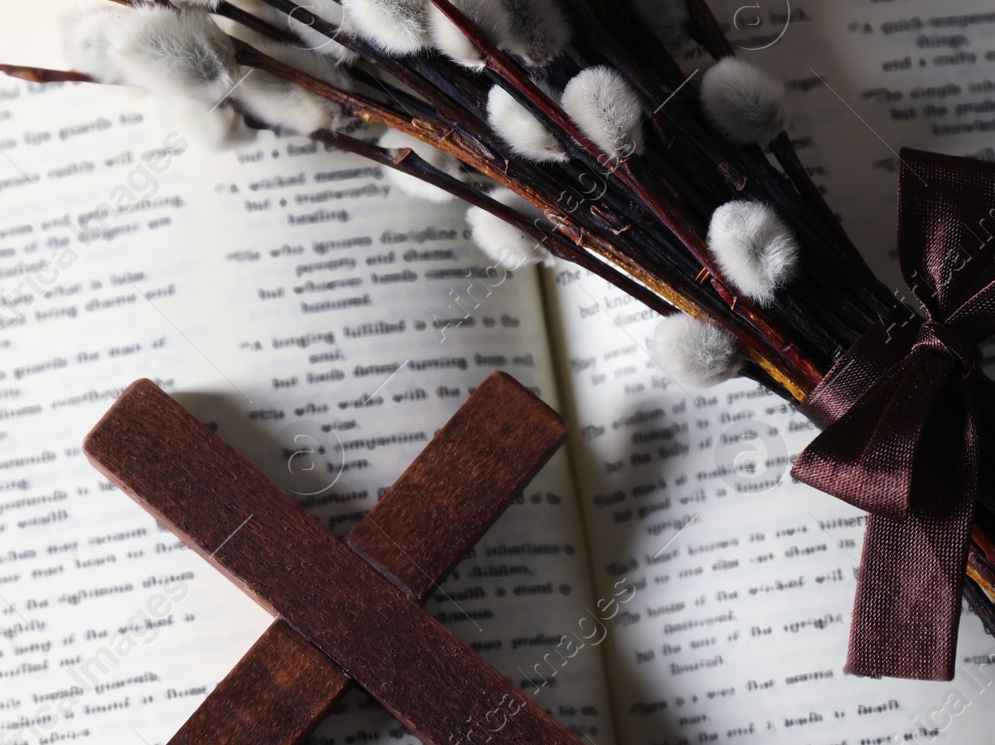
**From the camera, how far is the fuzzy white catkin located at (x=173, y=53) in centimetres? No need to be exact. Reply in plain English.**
It's about 33 cm away.

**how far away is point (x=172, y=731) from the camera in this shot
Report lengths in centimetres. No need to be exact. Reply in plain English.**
Estimated at 36 cm.

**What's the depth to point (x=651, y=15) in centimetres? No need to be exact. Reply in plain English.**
Approximately 34 cm.

